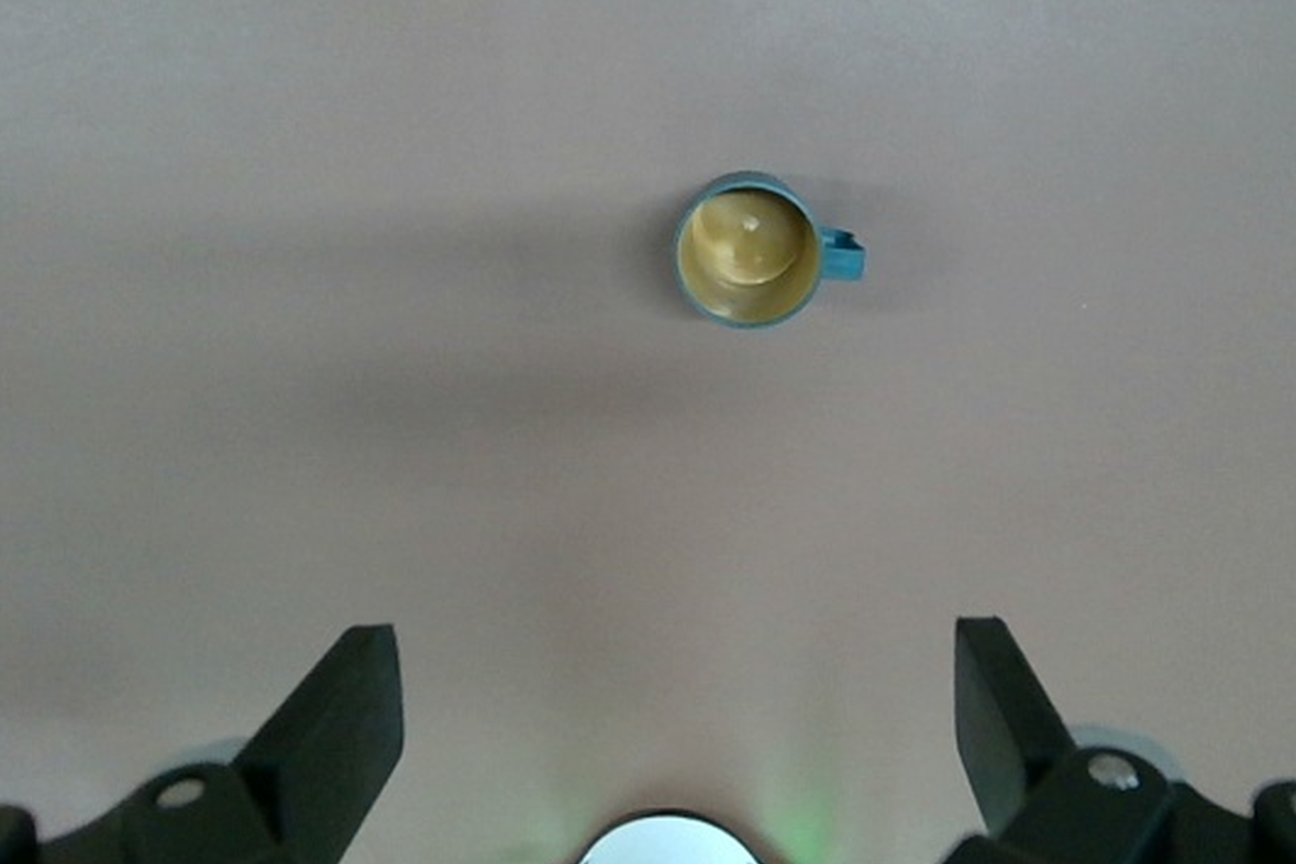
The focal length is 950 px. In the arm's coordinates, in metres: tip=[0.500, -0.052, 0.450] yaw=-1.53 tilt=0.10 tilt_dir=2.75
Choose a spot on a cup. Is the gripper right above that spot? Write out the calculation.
Cup: pixel (752, 252)
Spot straight below the gripper: (745, 245)
Gap right in the picture ≈ 0.005 m
Gap up in the picture ≈ -0.004 m
Picture right, in the arm's axes = (cos(yaw), sin(yaw)) = (cos(-1.53), sin(-1.53)) = (0.041, -0.999)
Picture up, in the arm's axes = (-sin(yaw), cos(yaw)) = (0.999, 0.041)
Move = gap right · picture right + gap up · picture up = 0.005 · (0.041, -0.999) + (-0.004) · (0.999, 0.041) = (-0.004, -0.005) m
New position = tip + move = (0.500, -0.052) + (-0.004, -0.005) = (0.496, -0.057) m
Distance to move = √((-0.004)² + (-0.005)²) = 0.006 m
Lined up (within 0.02 m)? 0.006 < 0.02, so yes
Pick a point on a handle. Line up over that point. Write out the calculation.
Handle: pixel (840, 252)
Spot straight below the gripper: (745, 245)
Gap right in the picture ≈ 0.058 m
Gap up in the picture ≈ 0.000 m
Picture right, in the arm's axes = (cos(yaw), sin(yaw)) = (cos(-1.53), sin(-1.53)) = (0.041, -0.999)
Picture up, in the arm's axes = (-sin(yaw), cos(yaw)) = (0.999, 0.041)
Move = gap right · picture right + gap up · picture up = 0.058 · (0.041, -0.999) + 0.000 · (0.999, 0.041) = (0.002, -0.058) m
New position = tip + move = (0.500, -0.052) + (0.002, -0.058) = (0.502, -0.110) m
Distance to move = √(0.002² + (-0.058)²) = 0.058 m
Lined up before the move (within 0.02 m)? 0.058 ≥ 0.02, so no
